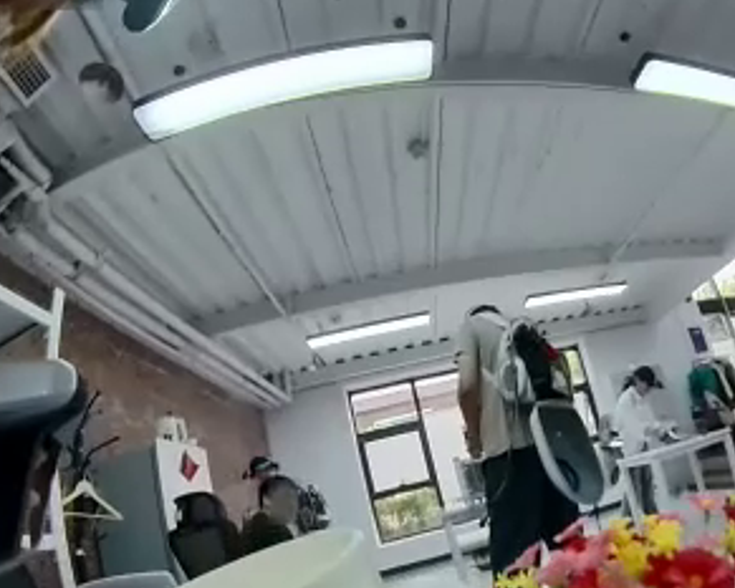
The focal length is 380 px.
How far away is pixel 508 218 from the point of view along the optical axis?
3.240 meters

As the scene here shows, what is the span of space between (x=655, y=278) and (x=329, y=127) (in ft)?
13.484

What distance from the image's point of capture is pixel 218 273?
3360 mm

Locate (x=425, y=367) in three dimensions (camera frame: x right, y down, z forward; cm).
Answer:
(71.1, 90.6, 481.3)

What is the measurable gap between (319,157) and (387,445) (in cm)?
329.8

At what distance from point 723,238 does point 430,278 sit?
11.672 feet

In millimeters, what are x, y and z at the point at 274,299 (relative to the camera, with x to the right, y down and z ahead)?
(-783, 28, 3426)

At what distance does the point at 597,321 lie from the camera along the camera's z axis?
4.478 meters

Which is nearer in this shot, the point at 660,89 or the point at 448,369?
the point at 660,89

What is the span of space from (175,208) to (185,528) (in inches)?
76.90

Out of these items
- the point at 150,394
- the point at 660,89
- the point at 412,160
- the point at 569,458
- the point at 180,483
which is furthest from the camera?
the point at 150,394

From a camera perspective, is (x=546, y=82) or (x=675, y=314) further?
(x=675, y=314)

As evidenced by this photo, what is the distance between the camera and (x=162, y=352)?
3450mm

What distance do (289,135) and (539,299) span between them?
9.007 feet

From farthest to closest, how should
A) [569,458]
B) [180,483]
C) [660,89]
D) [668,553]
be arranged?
1. [180,483]
2. [660,89]
3. [569,458]
4. [668,553]

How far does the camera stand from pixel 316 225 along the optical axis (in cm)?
308.4

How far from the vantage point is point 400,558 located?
384.1 centimetres

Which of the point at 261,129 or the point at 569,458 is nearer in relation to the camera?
the point at 569,458

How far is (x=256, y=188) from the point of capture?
2.687 meters

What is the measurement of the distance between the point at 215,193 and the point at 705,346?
19.244 ft

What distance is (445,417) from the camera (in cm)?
448.2

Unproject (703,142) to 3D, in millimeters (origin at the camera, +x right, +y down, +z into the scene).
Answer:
(2455, -1443, 2363)

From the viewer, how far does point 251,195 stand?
8.954 ft
